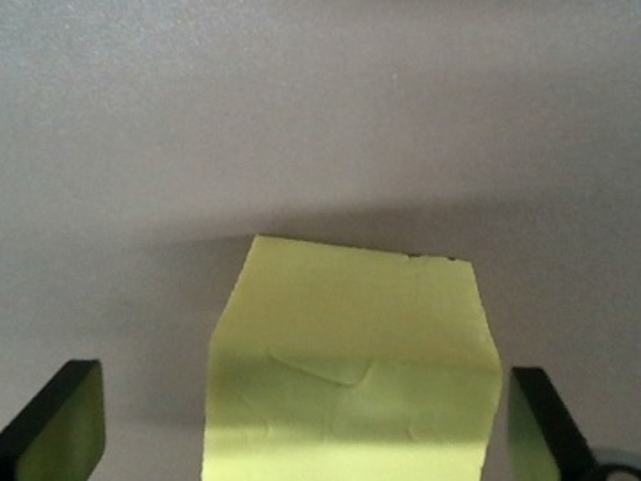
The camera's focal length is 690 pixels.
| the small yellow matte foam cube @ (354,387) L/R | right |
